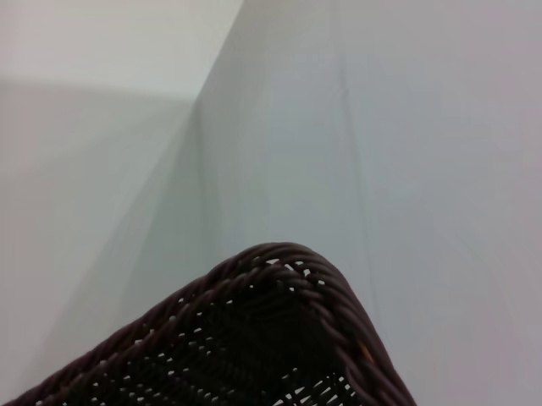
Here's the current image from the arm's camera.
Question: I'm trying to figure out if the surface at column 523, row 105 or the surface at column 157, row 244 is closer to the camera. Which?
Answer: surface at column 523, row 105

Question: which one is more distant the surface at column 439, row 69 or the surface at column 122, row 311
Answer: surface at column 122, row 311

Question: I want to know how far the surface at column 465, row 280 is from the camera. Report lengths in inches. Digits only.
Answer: 20.9

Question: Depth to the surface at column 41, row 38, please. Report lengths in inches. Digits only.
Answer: 46.0

